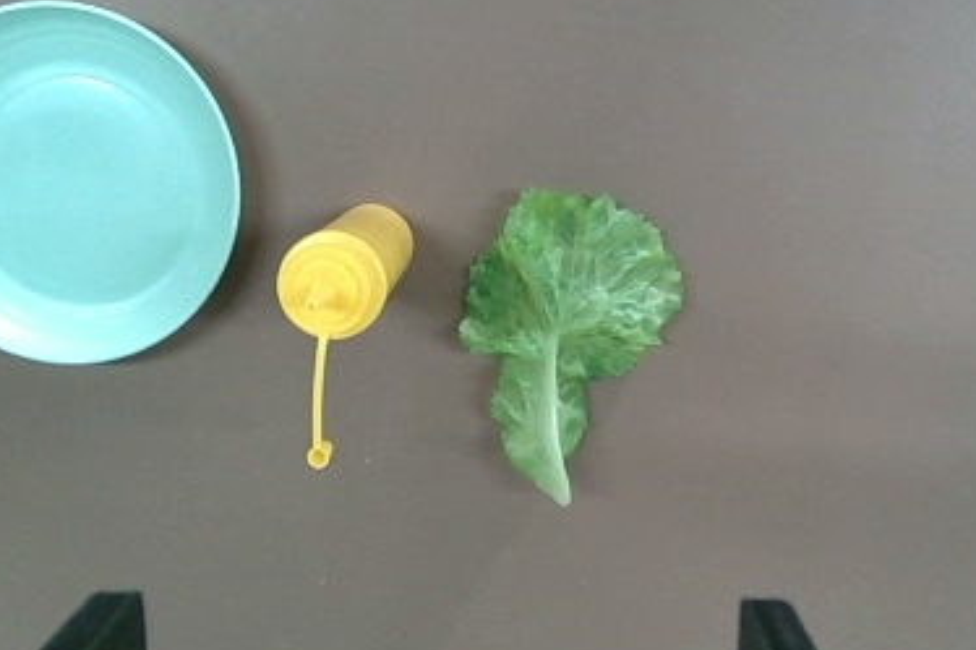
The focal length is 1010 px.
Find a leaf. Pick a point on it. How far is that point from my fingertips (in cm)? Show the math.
Where the fingertips would meet: pixel (451, 622), depth ~ 16.4 cm
Leaf: pixel (572, 291), depth ~ 56.3 cm
Forward = object depth - fingertip depth = 56.3 - 16.4 = 39.9 cm
Right of the fingertips ~ 4.1 cm
Down from the fingertips ~ -3.9 cm
Distance = sqrt(forward**2 + right**2 + down**2) = sqrt(39.9**2 + 4.1**2 + (-3.9)**2) = 40.3 cm
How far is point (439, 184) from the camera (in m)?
0.574
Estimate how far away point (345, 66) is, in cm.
56.4
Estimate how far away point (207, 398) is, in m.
0.596
